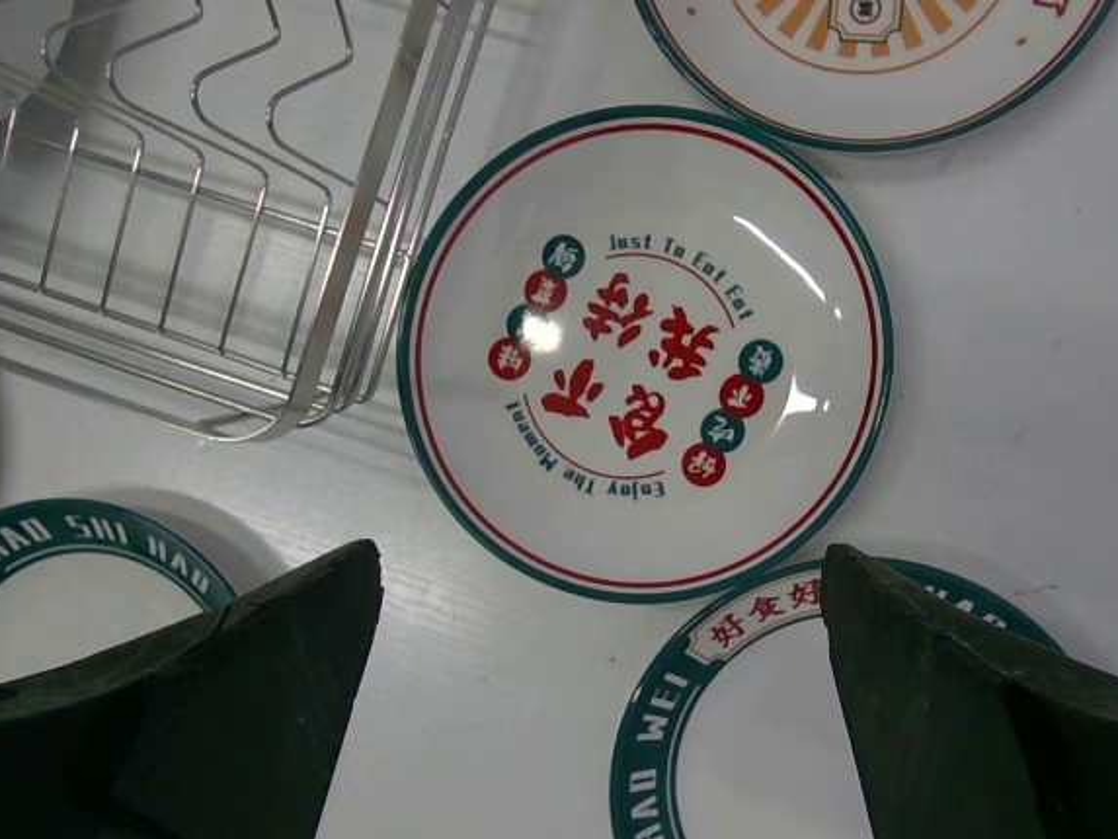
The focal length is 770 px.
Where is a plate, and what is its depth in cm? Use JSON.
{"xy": [644, 352], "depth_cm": 32.7}
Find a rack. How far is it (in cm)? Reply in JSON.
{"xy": [211, 176], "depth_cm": 34.8}
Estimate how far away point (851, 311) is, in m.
0.307
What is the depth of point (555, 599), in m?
0.339
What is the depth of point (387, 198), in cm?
33.6
